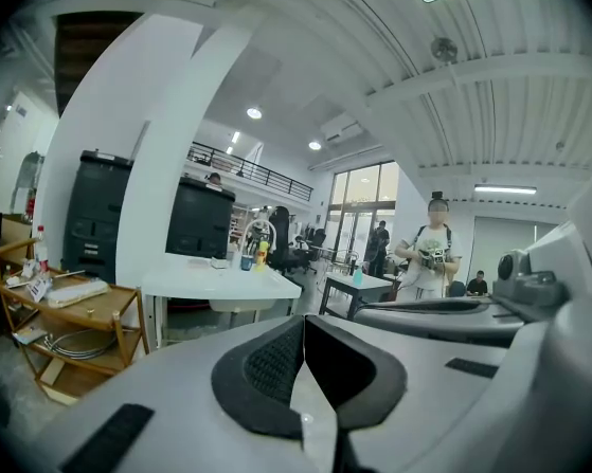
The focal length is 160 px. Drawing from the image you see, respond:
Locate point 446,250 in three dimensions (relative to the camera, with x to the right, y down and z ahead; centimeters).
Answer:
(131.6, 12.1, 108.1)

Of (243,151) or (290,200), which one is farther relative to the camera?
(290,200)

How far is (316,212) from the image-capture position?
24.667 feet

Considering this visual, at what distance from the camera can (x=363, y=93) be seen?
4.579 feet

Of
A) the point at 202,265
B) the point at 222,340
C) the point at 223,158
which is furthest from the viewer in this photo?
the point at 223,158

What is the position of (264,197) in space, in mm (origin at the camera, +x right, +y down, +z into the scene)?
(-1312, -1614, 6430)

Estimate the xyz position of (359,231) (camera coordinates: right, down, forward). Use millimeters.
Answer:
(2456, -207, 5916)

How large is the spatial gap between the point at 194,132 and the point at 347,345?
3.855 feet

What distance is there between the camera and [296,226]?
6.865 m

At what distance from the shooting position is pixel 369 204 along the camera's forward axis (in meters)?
5.740

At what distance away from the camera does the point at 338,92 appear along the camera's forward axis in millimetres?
1368

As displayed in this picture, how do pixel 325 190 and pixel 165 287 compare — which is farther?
pixel 325 190

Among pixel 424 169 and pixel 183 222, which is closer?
pixel 183 222

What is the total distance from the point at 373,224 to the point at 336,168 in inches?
126.07

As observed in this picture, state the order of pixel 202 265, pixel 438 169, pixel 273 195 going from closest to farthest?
pixel 202 265
pixel 438 169
pixel 273 195

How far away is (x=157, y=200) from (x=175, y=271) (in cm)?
34.7

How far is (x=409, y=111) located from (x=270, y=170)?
5691mm

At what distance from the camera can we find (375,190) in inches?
219.55

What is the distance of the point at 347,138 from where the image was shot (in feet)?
17.563

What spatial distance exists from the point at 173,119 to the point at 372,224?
19.746 feet

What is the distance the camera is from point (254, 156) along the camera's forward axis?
604.2 cm

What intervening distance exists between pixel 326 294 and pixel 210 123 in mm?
6721

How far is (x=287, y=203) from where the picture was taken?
7010 mm
